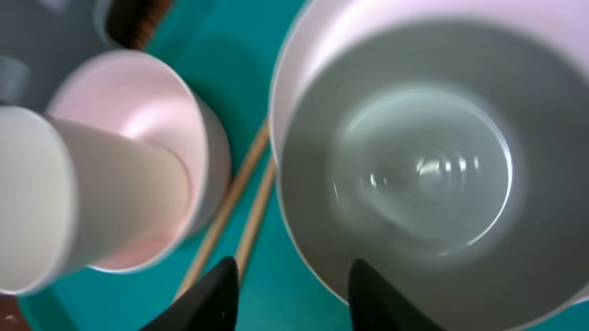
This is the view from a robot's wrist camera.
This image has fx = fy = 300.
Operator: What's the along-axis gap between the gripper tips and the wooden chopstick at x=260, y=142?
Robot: 9.9 centimetres
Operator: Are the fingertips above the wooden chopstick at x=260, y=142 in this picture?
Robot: No
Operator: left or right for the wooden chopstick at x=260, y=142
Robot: Left
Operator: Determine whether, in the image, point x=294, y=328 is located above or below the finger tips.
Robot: Below
